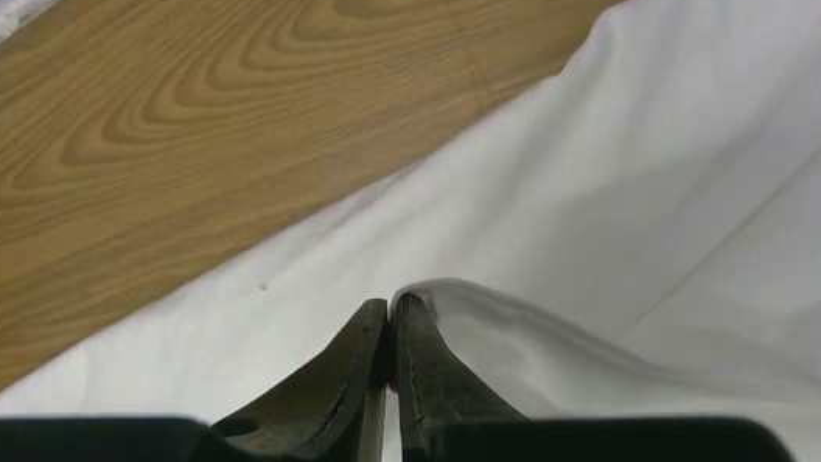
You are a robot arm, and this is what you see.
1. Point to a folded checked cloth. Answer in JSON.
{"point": null}
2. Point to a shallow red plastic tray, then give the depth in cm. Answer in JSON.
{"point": null, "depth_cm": null}
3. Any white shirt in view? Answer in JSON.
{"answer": true}
